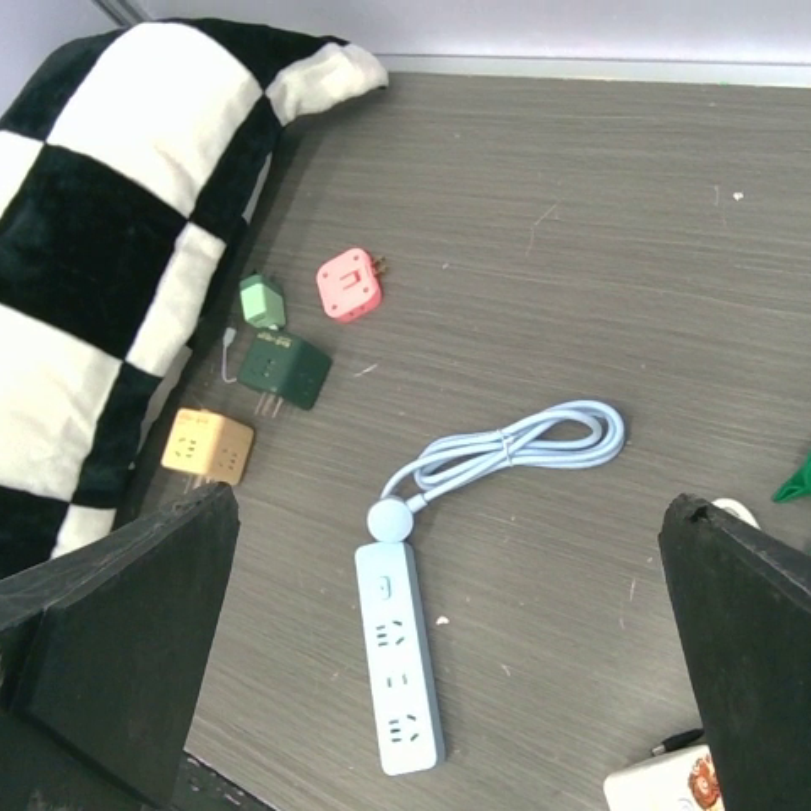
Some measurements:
Picture the camera frozen in place: which way must the dark green cube plug located at column 283, row 367 move to reach the horizontal centre of the image?
Answer: right
Is the tan cube plug located at column 208, row 446 broader than 5 cm? True or false?
Answer: True.
What should the robot do to move the dark green cube plug located at column 283, row 367 to where the tan cube plug located at column 208, row 446 is? Give the distances along the camera's left/right, up/down and forward/back. (Unit: centimetres)
Answer: 6.9 to the left / 7.2 down / 0.6 forward
With an aperture of 3 cm, is the gripper too narrow for the dark green cube plug located at column 283, row 367? True or false?
Answer: True.
